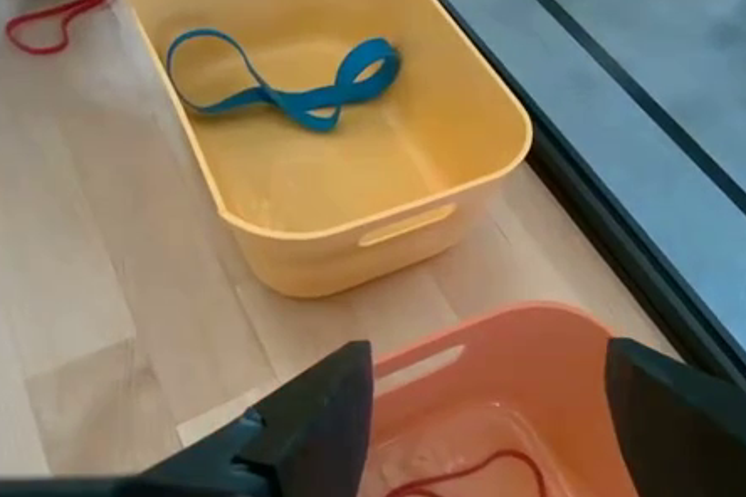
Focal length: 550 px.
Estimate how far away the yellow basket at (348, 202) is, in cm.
30.3
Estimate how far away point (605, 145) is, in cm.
161.9
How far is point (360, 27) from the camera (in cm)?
34.6
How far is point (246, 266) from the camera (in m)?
0.278
